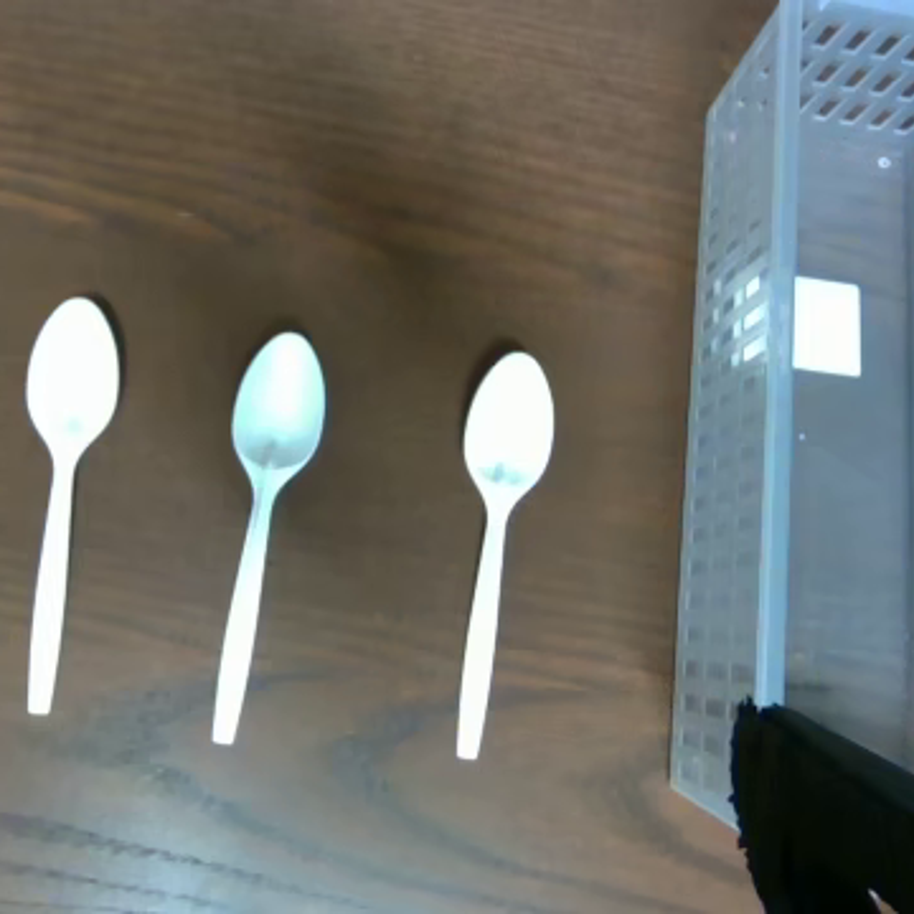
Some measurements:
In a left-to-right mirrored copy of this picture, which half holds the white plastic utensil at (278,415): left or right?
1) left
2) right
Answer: 2) right
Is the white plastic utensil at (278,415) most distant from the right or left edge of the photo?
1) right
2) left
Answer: 1) right
